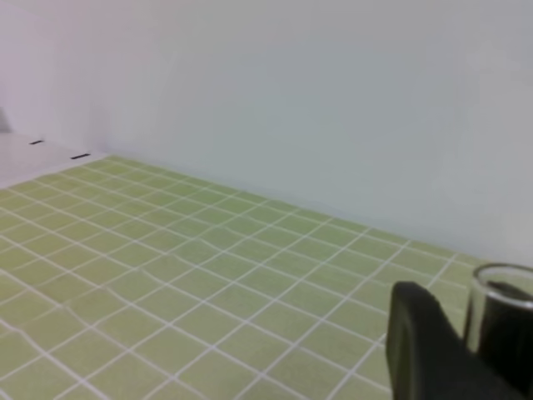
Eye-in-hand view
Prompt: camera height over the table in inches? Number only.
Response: 9.5

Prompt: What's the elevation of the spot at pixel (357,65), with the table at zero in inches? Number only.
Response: 6.7

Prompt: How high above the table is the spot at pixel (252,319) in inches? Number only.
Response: 0.0

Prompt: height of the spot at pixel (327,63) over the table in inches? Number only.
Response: 6.7

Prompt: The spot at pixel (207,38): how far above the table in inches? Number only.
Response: 7.4

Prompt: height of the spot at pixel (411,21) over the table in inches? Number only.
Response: 8.4

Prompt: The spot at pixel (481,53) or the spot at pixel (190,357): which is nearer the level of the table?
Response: spot at pixel (190,357)

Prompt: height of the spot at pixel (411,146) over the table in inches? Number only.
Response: 3.7

